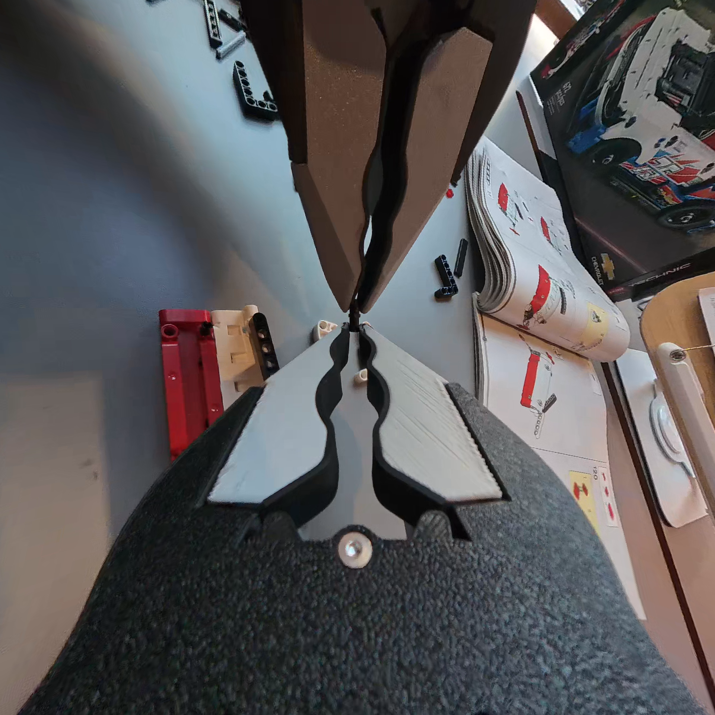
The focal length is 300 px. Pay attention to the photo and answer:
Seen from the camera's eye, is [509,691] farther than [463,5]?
No

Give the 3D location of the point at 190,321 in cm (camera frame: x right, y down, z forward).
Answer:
(-8.7, -1.9, 15.6)

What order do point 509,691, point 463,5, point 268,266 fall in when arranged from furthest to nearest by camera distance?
point 268,266 > point 463,5 > point 509,691

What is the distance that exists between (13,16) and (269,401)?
264 millimetres

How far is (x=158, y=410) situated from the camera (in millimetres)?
147

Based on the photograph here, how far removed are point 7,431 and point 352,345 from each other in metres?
0.169

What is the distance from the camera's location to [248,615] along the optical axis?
44 mm

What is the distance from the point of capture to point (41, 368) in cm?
13.0

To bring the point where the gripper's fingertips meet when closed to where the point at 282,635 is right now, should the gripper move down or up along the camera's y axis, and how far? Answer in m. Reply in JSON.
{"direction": "down", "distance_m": 0.053}

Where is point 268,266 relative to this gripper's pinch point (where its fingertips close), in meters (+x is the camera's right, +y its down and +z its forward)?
(-0.058, -0.046, 0.044)

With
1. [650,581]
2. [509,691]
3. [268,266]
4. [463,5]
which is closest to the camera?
[509,691]

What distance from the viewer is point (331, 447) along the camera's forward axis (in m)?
0.075

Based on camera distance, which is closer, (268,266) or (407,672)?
(407,672)

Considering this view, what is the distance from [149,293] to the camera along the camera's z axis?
0.159 meters

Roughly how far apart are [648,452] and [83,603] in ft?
1.745

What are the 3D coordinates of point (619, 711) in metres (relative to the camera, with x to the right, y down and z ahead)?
(0.032, 0.043, 0.037)

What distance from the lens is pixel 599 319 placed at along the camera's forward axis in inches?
12.11

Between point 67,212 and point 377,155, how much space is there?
156mm

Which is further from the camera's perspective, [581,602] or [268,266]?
[268,266]

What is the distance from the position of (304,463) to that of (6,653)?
0.462 feet

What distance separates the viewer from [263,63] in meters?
0.081

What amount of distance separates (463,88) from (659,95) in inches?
20.86

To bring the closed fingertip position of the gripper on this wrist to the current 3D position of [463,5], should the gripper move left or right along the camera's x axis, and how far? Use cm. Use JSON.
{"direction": "right", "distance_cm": 3.2}

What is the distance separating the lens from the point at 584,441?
0.307 m

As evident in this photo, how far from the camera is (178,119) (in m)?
0.193

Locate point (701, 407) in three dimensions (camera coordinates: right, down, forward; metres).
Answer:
(0.330, 0.048, 0.288)

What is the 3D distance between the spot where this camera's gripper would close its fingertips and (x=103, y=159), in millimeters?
169
